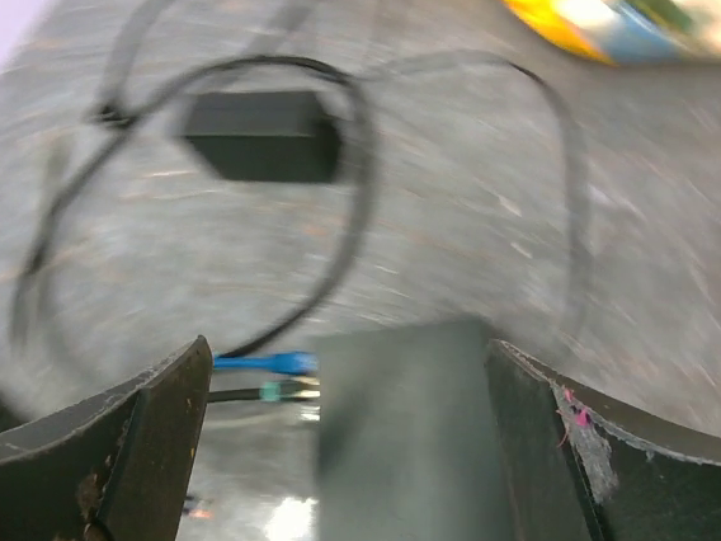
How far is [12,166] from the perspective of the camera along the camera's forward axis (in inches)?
19.25

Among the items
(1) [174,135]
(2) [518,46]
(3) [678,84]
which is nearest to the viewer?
(3) [678,84]

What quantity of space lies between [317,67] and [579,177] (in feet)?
0.708

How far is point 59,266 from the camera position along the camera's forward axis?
0.419 meters

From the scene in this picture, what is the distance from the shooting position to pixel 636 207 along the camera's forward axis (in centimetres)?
27.8

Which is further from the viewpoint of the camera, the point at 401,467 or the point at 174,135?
the point at 174,135

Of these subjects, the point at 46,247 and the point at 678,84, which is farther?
the point at 46,247

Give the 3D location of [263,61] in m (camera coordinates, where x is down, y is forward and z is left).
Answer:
(-0.174, 0.416, 0.081)

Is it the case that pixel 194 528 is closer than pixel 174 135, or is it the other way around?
pixel 194 528

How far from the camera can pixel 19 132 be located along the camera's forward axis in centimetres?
50.4

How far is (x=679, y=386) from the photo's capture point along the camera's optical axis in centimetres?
24.2

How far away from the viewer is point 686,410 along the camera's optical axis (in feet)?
0.781

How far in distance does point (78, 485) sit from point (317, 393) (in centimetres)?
21.1

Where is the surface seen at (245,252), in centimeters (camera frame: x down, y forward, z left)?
(-1.3, 35.7, 8.3)

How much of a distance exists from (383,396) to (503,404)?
5.43 inches

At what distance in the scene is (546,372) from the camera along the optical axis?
114 mm

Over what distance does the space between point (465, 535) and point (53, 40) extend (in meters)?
0.621

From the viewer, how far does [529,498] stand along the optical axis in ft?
0.367

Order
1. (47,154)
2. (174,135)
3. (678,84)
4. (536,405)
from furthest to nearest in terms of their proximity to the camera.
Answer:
(47,154) → (174,135) → (678,84) → (536,405)

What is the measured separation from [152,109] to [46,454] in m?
0.435

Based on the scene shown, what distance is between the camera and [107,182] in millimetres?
433

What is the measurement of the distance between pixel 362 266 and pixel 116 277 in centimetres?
20.8

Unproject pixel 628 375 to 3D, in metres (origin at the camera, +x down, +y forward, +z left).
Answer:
(0.053, 0.251, -0.137)
